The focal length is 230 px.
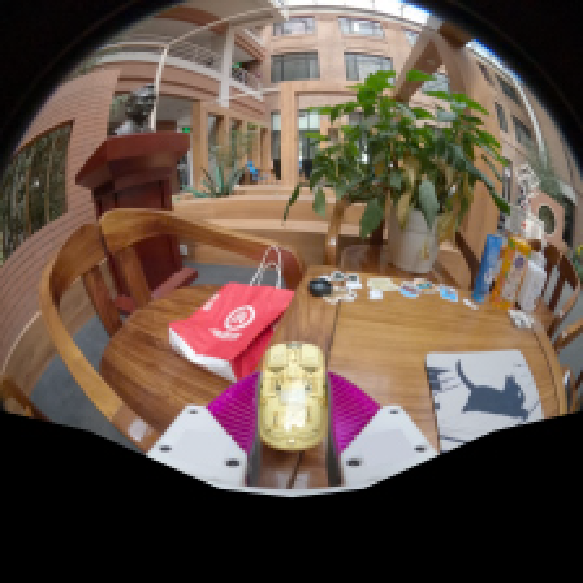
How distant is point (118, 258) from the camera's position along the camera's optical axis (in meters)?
0.588

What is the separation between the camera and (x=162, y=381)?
0.430 meters

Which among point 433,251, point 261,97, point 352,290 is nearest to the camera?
point 352,290

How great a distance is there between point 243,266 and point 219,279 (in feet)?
0.920

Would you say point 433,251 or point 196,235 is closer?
point 196,235

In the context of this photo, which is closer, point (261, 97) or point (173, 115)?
point (173, 115)

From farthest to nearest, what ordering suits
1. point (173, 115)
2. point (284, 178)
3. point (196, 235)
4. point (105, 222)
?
1. point (173, 115)
2. point (284, 178)
3. point (196, 235)
4. point (105, 222)

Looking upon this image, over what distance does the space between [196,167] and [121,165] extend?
183.46 inches

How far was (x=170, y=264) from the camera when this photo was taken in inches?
57.19

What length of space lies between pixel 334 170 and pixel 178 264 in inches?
49.40

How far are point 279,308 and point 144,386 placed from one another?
386mm

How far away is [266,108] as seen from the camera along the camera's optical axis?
6502 millimetres

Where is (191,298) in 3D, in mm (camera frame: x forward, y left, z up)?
(739, 349, -25)

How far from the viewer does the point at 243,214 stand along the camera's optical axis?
1998 millimetres

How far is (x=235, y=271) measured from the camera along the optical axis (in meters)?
1.839

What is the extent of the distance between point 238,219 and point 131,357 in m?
1.529

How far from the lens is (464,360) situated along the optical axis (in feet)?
0.858

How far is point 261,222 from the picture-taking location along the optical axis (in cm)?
169.1

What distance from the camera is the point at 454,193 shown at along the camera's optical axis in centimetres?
67.4

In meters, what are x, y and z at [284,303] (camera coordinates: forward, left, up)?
(0.571, 0.017, -0.031)

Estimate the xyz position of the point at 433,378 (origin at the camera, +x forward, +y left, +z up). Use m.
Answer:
(0.244, -0.189, -0.118)

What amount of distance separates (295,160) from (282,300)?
4.427 metres

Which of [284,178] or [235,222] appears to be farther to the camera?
[284,178]
